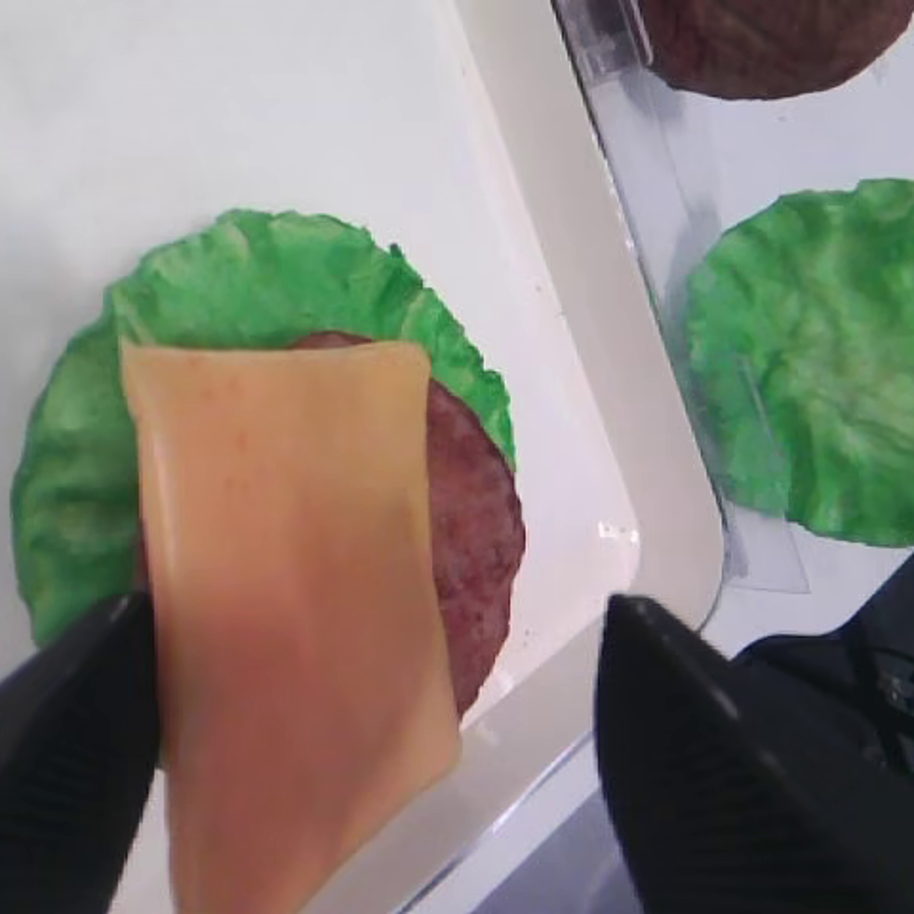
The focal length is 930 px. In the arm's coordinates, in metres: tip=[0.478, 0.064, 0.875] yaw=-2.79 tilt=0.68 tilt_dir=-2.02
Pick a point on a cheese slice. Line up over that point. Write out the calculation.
Cheese slice: pixel (309, 709)
Where the gripper would land: (310, 614)
Gap right in the image: about 0.000 m
Gap up in the image: about -0.014 m
Image right, in the arm's axes = (cos(yaw), sin(yaw)) = (cos(-2.79), sin(-2.79)) = (-0.939, -0.344)
Image up, in the arm's axes = (-sin(yaw), cos(yaw)) = (0.344, -0.939)
Move = gap right * image right + gap up * image up = 0.000 * (-0.939, -0.344) + (-0.014) * (0.344, -0.939) = (-0.005, 0.013) m
New position = tip + move = (0.478, 0.064) + (-0.005, 0.013) = (0.473, 0.077) m
Length of the move = sqrt((-0.005)^2 + 0.013^2) = 0.014 m
Lined up before moving (within 0.02 m)? 0.014 < 0.02, so yes
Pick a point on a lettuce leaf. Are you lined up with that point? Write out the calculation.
Lettuce leaf: pixel (834, 305)
Where the gripper would land: (310, 614)
Gap right in the image: about 0.194 m
Gap up in the image: about 0.072 m
Image right, in the arm's axes = (cos(yaw), sin(yaw)) = (cos(-2.79), sin(-2.79)) = (-0.939, -0.344)
Image up, in the arm's axes = (-sin(yaw), cos(yaw)) = (0.344, -0.939)
Move = gap right * image right + gap up * image up = 0.194 * (-0.939, -0.344) + 0.072 * (0.344, -0.939) = (-0.157, -0.134) m
New position = tip + move = (0.478, 0.064) + (-0.157, -0.134) = (0.321, -0.070) m
Length of the move = sqrt((-0.157)^2 + (-0.134)^2) = 0.206 m
Lined up (within 0.02 m)? 0.206 >= 0.02, so no
